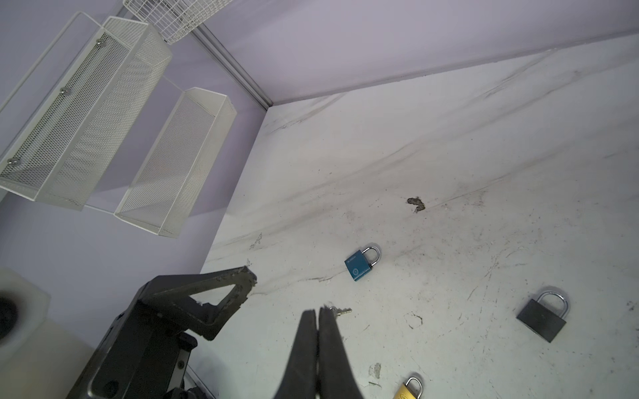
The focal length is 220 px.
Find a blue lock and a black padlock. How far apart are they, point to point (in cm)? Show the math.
Blue lock: at (358, 265), depth ~ 38.3 cm
Black padlock: at (535, 315), depth ~ 25.5 cm
Offset across the image ~ 17.9 cm
Depth offset = 38.3 - 25.5 = 12.8 cm
Total distance = sqrt(offset across the image**2 + depth offset**2) = sqrt(17.9**2 + 12.8**2) = 22.0 cm
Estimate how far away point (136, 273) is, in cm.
54.5
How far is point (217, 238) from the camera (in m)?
0.640
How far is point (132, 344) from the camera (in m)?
0.143
